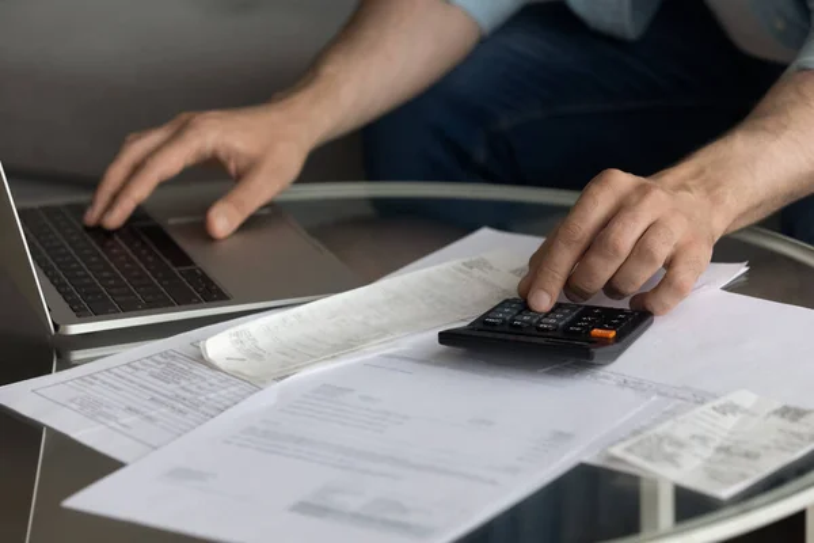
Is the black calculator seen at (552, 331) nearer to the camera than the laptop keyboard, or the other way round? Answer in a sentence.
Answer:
The laptop keyboard and the black calculator seen at (552, 331) differ in depth, and the closer of them is the black calculator.
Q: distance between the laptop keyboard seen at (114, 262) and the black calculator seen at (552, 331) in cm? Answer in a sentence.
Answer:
The black calculator seen at (552, 331) lies at a distance from the laptop keyboard seen at (114, 262) of about 37 cm.
